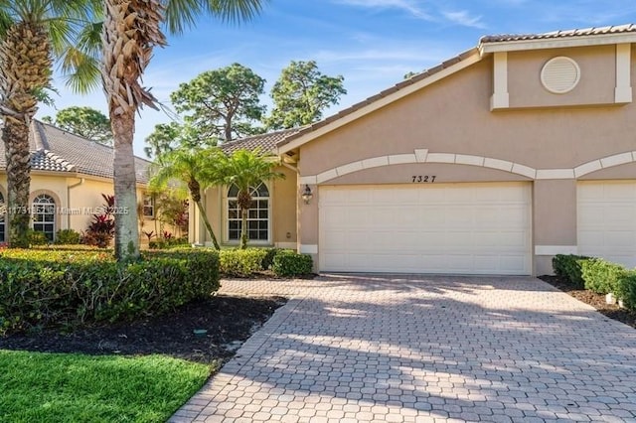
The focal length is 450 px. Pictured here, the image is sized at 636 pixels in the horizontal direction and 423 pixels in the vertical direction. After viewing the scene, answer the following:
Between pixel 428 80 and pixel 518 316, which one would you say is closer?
pixel 518 316

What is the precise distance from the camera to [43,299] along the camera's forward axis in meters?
6.30

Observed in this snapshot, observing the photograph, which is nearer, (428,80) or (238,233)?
(428,80)

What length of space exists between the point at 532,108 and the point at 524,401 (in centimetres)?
939

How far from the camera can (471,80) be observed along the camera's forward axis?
12.1m

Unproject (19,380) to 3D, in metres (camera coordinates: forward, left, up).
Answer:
(4.55, 3.03, -1.72)

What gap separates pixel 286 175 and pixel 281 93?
2179 centimetres

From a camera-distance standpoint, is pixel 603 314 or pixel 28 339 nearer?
pixel 28 339

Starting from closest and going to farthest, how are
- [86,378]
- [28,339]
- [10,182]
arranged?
[86,378]
[28,339]
[10,182]

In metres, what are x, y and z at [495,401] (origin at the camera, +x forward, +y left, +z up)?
(4.38, -1.73, -1.86)

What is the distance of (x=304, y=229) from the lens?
1270cm

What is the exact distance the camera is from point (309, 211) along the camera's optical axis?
12742mm

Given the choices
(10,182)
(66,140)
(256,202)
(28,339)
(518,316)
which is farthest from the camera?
(66,140)

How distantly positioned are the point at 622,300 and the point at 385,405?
6100 millimetres

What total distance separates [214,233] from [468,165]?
344 inches

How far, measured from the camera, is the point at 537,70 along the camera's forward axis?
1166 cm

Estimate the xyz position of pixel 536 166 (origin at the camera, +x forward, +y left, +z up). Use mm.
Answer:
(11820, -5750, 1192)

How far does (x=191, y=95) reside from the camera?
114 ft

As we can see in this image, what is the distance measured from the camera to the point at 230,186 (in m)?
15.4

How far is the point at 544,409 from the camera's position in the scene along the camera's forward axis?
4191mm

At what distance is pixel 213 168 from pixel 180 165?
1084 millimetres

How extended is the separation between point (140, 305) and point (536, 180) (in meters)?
10.1

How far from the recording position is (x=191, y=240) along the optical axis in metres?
17.0
